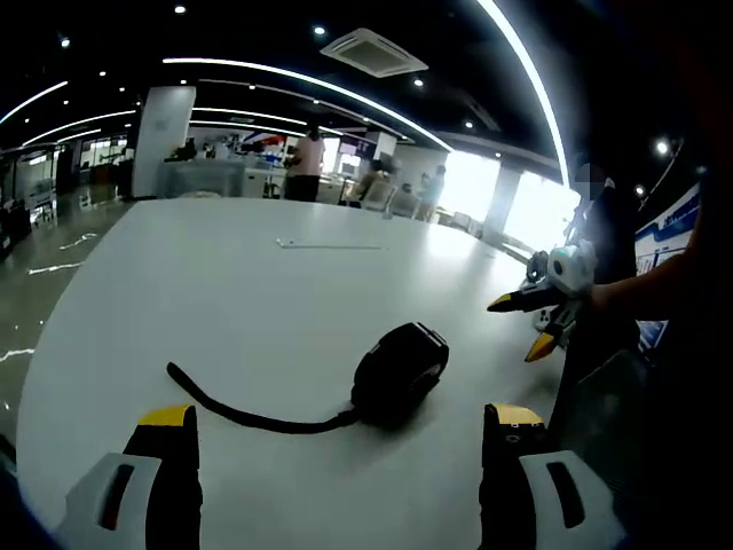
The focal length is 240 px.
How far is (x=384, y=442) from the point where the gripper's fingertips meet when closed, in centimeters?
10.4

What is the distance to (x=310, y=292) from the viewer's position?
14.93 inches

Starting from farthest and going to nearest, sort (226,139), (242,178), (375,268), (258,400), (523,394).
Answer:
(226,139)
(242,178)
(375,268)
(523,394)
(258,400)

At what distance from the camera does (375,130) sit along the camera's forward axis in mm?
5732

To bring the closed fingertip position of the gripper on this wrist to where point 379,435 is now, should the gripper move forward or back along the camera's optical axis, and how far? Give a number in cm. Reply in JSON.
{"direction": "forward", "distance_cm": 7.3}

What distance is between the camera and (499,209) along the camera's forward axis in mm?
4381

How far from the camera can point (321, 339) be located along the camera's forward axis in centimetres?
28.9

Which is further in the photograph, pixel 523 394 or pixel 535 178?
pixel 535 178

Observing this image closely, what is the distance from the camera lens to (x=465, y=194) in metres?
5.042

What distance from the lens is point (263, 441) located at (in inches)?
6.16

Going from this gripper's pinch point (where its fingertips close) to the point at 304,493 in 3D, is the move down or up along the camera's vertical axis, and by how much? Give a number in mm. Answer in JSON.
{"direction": "down", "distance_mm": 87}

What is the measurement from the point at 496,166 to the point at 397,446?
6030mm

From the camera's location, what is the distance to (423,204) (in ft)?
14.999

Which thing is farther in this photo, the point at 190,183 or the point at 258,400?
the point at 190,183

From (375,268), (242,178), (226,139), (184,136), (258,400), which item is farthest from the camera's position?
(226,139)

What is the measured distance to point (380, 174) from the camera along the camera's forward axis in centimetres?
339.8

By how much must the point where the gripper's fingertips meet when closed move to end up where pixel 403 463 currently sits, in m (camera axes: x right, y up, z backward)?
(0.040, -0.089, -0.050)

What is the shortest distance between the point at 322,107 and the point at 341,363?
21.426 ft

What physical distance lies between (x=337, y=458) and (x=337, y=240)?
0.578 meters

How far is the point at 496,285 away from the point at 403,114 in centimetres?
544.5

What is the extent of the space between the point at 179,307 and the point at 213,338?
0.080m

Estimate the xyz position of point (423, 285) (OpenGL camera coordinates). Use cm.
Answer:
(15.7, 1.1, -52.8)

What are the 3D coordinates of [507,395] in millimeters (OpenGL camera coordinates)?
(214, -145, -262)

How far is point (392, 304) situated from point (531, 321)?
1.424ft

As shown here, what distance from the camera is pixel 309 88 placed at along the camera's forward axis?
3765 millimetres

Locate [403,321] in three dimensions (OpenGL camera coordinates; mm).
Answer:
(79, -48, -374)

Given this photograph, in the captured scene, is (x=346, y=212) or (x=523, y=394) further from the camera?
(x=346, y=212)
